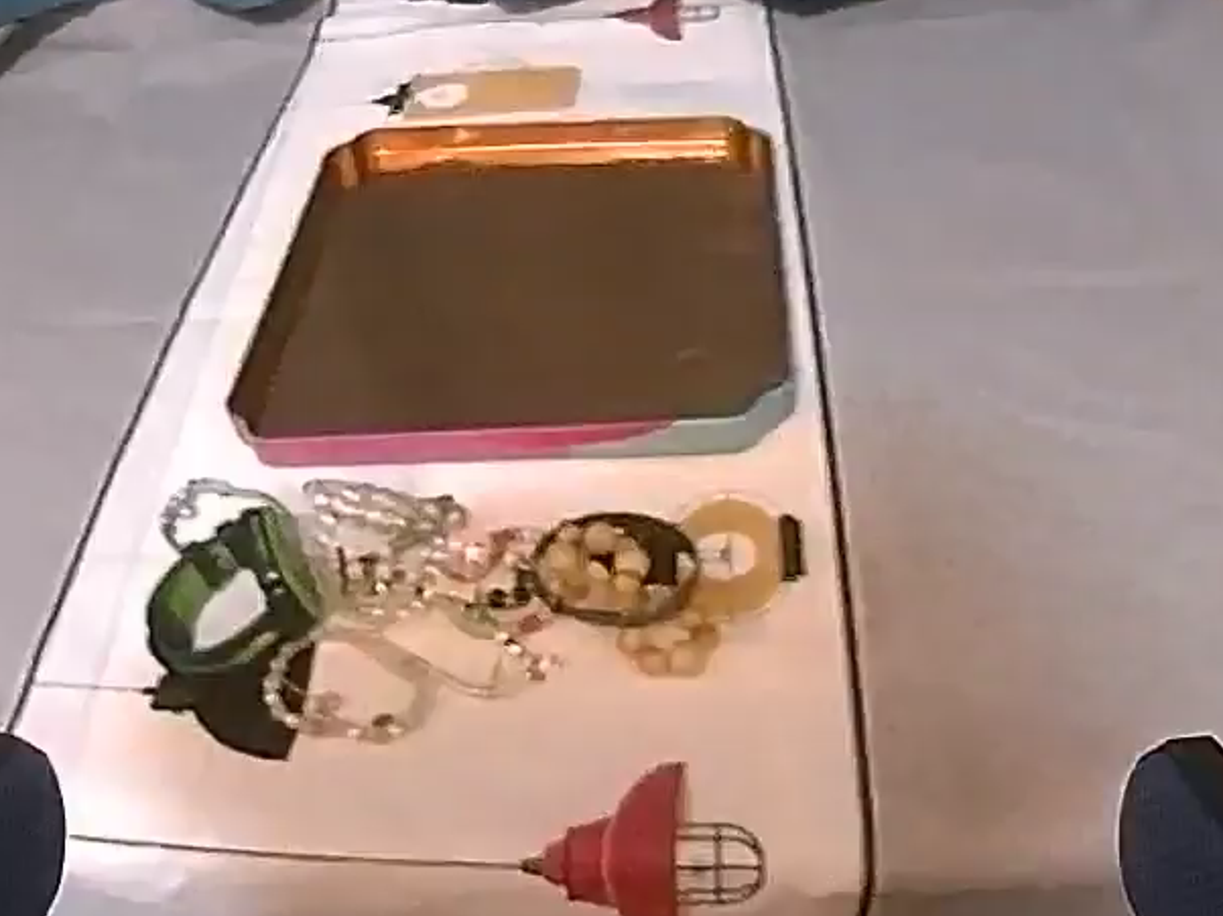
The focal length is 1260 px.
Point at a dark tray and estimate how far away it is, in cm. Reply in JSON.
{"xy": [521, 299], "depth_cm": 61.1}
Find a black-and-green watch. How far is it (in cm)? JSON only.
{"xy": [230, 590], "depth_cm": 48.4}
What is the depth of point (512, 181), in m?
0.695
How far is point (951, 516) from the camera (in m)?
0.478
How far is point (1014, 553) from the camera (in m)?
0.459
